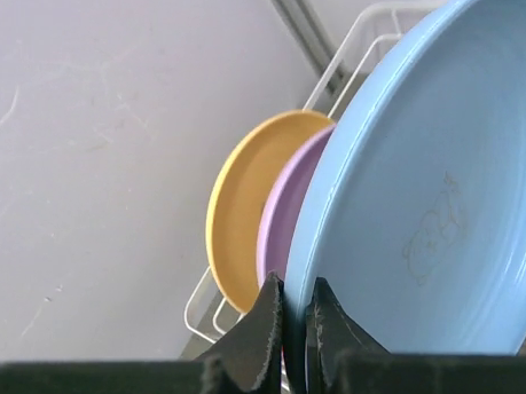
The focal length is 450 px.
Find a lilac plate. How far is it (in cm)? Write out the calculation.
Position in the image: (284, 199)
Edges: (259, 284), (308, 140)
Apparent span = √((308 − 259)² + (284 − 140)²) = 152 px
Physical span ≈ 11.2 cm
Distance = focal length × physical span / apparent span = 450 × 11.2 / 152 = 33.2 cm
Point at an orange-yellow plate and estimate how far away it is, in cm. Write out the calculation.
Position in the image: (249, 173)
Edges: (216, 283), (291, 111)
Apparent span = √((291 − 216)² + (283 − 111)²) = 188 px
Physical span ≈ 15.9 cm
Distance = focal length × physical span / apparent span = 450 × 15.9 / 188 = 38.1 cm
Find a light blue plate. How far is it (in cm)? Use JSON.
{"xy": [436, 213], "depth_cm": 19.3}
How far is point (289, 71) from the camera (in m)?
0.602
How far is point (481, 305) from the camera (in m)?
0.242
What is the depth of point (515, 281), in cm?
24.7
